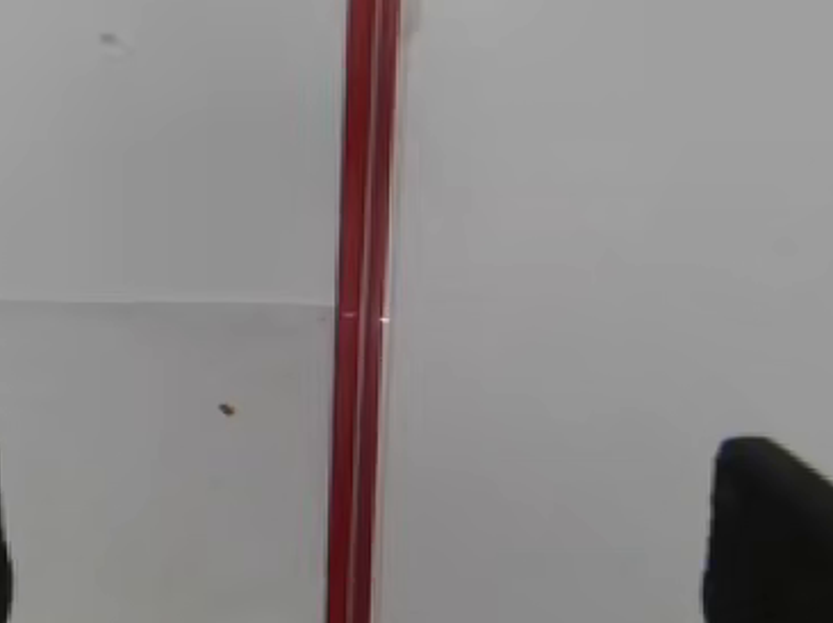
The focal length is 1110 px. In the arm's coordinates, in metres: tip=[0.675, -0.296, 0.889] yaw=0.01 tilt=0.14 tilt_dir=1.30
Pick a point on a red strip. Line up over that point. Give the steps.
Red strip: pixel (367, 271)
Spot straight below the gripper: (331, 239)
Error right in the image ≈ 0.008 m
Error up in the image ≈ -0.008 m
Image right, in the arm's axes = (cos(yaw), sin(yaw)) = (cos(0.01), sin(0.01)) = (1.000, 0.010)
Image up, in the arm's axes = (-sin(yaw), cos(yaw)) = (-0.010, 1.000)
Move = error right × image right + error up × image up = 0.008 × (1.000, 0.010) + (-0.008) × (-0.010, 1.000) = (0.008, -0.008) m
Target = tip + move = (0.675, -0.296) + (0.008, -0.008) = (0.683, -0.304) m
Length of the move = √(0.008² + (-0.008)²) = 0.011 m
Lined up already (within 0.02 m)? 0.011 < 0.02, so yes
